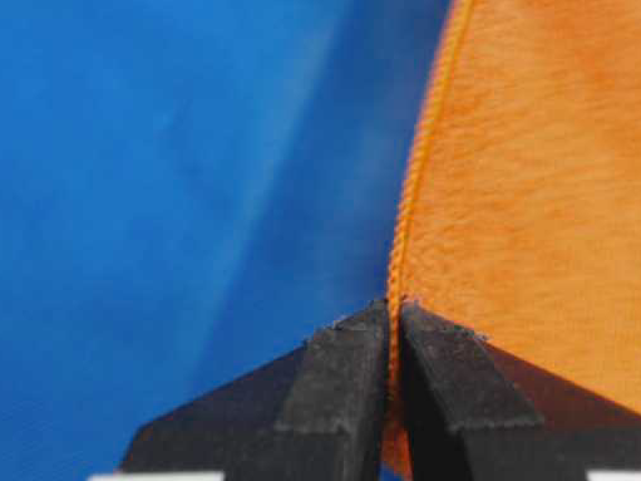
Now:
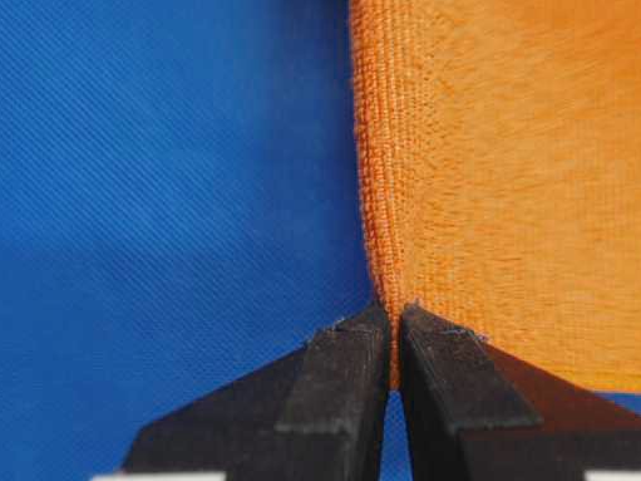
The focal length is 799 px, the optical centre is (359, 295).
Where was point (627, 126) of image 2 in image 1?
out of view
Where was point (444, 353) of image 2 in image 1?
on the gripper
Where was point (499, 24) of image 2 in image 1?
out of view
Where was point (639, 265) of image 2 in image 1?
out of view
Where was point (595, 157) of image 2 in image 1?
out of view
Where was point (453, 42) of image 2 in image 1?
out of view
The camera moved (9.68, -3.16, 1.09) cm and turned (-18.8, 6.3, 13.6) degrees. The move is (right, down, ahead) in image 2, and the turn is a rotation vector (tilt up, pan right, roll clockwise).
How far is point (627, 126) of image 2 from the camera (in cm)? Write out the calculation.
Same point in image 1: out of view, so can't triangulate
Estimated depth ≈ 19.1 cm
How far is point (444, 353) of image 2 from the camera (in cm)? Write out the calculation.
Same point in image 1: it moves with the camera, so can't triangulate
Estimated depth ≈ 11.0 cm
